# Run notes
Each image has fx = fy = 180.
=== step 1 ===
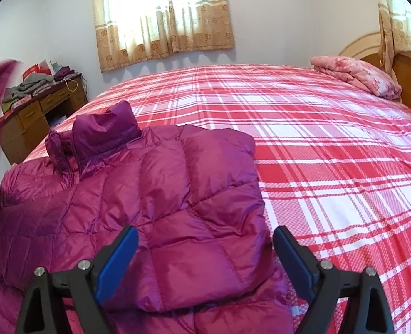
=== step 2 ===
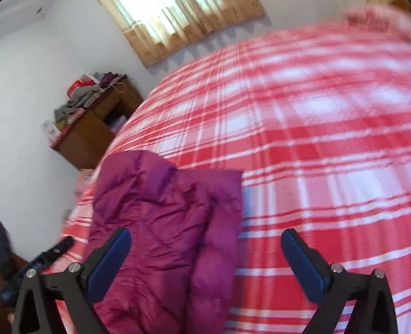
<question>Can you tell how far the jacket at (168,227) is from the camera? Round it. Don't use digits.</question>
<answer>eighteen centimetres</answer>
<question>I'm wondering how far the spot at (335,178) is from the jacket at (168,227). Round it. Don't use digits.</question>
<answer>nineteen centimetres</answer>
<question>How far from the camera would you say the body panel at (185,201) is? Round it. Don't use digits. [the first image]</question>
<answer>twelve centimetres</answer>
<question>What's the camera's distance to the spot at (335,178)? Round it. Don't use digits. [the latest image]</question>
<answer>sixteen centimetres</answer>
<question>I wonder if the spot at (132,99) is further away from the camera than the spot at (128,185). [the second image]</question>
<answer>yes</answer>
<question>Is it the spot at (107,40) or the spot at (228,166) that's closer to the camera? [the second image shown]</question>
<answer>the spot at (228,166)</answer>
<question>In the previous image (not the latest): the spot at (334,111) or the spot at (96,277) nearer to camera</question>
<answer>the spot at (96,277)</answer>
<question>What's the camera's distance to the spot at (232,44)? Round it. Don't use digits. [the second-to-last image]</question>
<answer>one hundred fifty-one centimetres</answer>
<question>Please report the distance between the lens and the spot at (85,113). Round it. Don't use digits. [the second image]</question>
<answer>one hundred thirty-four centimetres</answer>
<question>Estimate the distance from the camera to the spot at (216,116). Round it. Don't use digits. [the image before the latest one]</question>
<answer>thirty-one centimetres</answer>
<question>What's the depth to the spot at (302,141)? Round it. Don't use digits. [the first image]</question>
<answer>twenty-three centimetres</answer>
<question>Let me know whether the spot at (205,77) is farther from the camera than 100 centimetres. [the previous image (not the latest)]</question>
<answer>no</answer>
